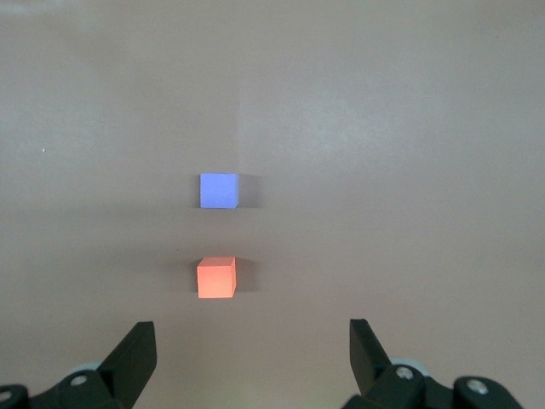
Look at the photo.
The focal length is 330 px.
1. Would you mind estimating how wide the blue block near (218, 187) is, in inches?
2.5 inches
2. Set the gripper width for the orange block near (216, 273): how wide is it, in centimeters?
6.8 centimeters
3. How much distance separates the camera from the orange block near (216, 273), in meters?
0.594 meters
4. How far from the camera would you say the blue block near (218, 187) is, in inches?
22.4 inches
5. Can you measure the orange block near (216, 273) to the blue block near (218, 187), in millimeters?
156 millimeters
